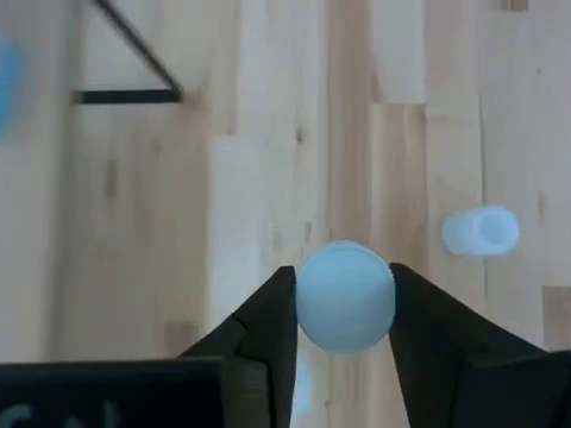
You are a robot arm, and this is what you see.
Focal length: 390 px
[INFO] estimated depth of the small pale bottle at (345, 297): 9.2 centimetres
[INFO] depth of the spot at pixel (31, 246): 16.6 centimetres
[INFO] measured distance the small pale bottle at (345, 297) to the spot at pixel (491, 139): 27.4 centimetres
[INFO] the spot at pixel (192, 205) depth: 31.5 centimetres
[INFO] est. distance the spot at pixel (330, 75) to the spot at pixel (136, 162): 17.6 centimetres
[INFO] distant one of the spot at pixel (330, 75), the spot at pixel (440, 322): the spot at pixel (330, 75)
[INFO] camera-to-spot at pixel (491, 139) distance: 30.4 centimetres
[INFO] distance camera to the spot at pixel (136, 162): 32.3 centimetres
